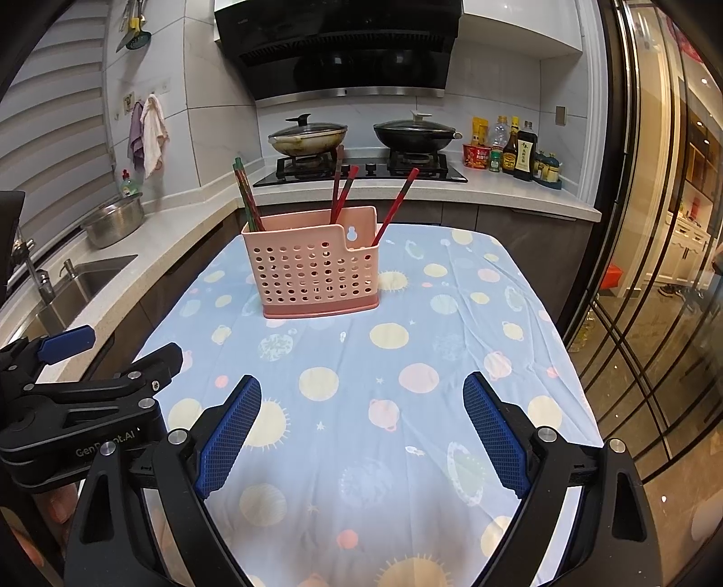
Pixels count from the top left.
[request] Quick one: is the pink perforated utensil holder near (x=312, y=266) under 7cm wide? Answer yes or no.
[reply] no
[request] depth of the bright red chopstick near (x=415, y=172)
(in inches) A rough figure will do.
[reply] approximately 13in
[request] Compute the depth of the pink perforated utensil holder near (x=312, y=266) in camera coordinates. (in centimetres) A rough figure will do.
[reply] approximately 38cm
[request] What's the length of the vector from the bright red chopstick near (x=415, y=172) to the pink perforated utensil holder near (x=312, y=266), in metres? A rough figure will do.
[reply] approximately 0.19m
